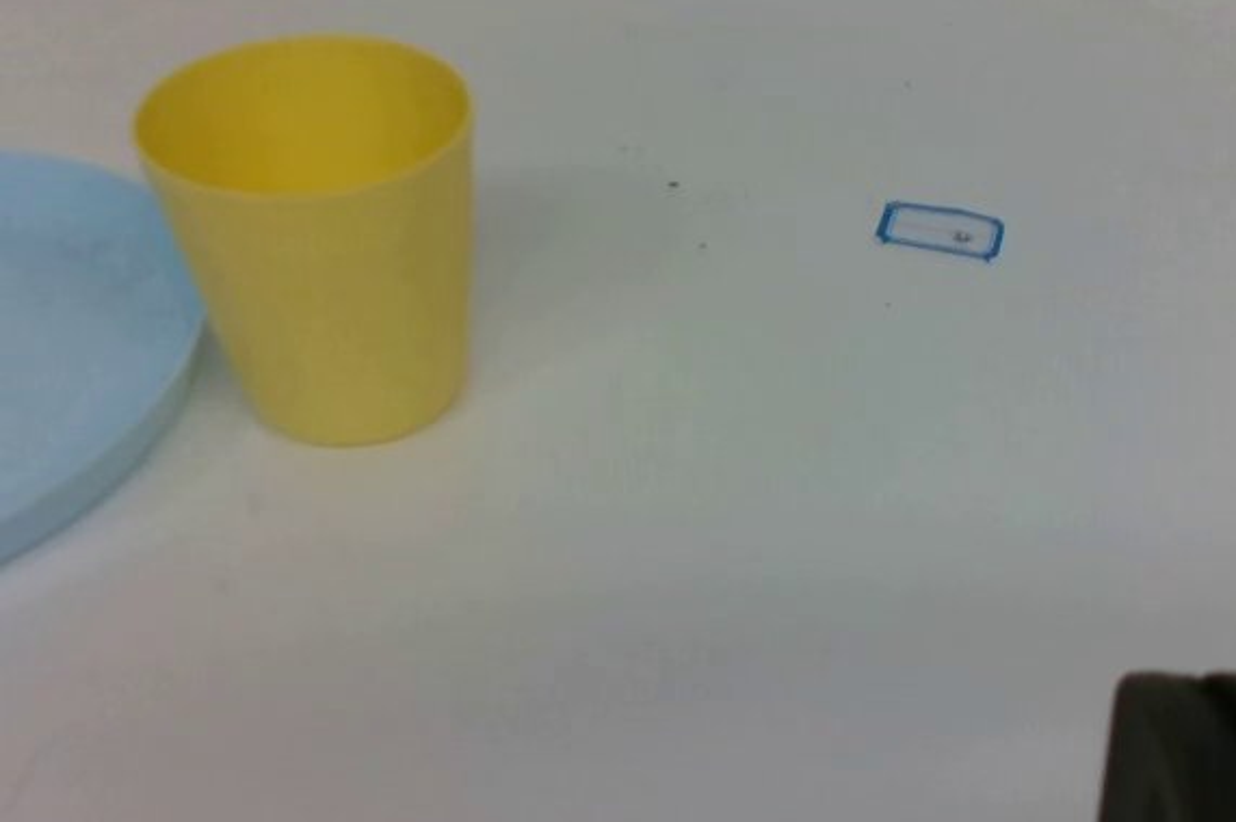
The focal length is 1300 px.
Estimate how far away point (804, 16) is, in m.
0.521
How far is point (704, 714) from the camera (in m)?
0.279
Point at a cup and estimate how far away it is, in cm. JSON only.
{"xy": [321, 236], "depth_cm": 29.3}
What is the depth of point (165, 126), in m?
0.315
